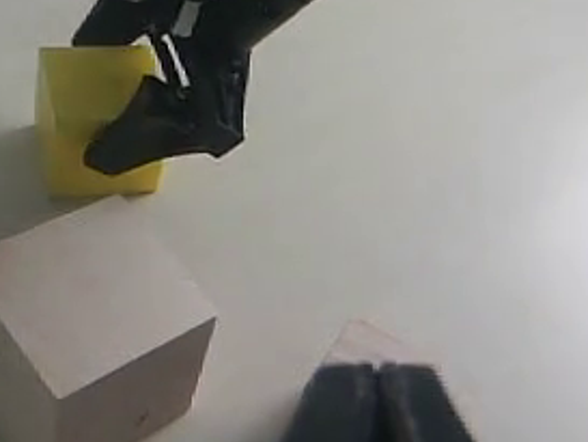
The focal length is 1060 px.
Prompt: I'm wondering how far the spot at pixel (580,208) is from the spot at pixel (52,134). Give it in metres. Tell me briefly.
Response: Going straight from the spot at pixel (52,134) to the spot at pixel (580,208) covers 0.335 metres.

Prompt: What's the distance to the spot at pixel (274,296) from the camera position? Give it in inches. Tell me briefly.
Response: The spot at pixel (274,296) appears at a camera distance of 22.8 inches.

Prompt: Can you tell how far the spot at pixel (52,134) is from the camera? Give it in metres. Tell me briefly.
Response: From where the picture was taken, the spot at pixel (52,134) is about 0.558 metres away.

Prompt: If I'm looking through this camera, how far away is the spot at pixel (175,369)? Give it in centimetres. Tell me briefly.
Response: The spot at pixel (175,369) lies at roughly 47.3 centimetres from the camera.

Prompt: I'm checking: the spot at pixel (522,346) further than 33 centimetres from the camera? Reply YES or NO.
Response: YES

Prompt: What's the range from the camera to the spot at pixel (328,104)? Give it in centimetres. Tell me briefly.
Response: The z-distance from the camera to the spot at pixel (328,104) is 69.3 centimetres.

